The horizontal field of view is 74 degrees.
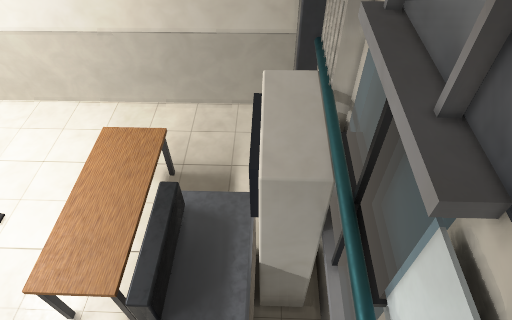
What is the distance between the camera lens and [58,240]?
2.805 meters

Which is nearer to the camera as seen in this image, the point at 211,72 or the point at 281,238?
the point at 281,238

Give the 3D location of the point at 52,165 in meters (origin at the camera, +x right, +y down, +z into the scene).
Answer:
(-2.559, 0.069, 4.308)

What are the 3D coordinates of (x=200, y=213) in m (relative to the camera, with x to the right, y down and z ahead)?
(-0.435, 0.419, 2.683)

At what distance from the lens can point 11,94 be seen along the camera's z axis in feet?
16.818

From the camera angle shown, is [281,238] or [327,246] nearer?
[327,246]

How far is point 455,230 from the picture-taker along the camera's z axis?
0.917 meters

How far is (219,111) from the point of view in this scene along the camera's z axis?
497.9cm

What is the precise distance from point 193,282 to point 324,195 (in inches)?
44.06

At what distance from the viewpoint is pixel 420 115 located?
0.890 meters

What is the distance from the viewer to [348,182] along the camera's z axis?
1.570 metres

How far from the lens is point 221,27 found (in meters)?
4.256

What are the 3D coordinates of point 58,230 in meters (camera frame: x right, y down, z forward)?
(-1.654, 0.590, 2.868)

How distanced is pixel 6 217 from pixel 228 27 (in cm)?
336.1

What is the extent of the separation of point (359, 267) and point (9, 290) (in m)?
3.460

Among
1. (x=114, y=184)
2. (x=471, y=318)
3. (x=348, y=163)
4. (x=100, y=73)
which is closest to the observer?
(x=471, y=318)

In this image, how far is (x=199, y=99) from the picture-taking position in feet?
16.621

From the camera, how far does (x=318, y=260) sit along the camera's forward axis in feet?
10.669

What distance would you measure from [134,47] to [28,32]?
132.9cm

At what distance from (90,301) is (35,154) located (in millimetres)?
2295

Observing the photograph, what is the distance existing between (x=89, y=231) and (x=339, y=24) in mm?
2486

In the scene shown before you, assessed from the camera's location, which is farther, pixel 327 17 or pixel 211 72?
pixel 211 72

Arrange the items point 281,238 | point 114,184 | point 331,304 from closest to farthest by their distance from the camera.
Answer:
point 331,304, point 281,238, point 114,184
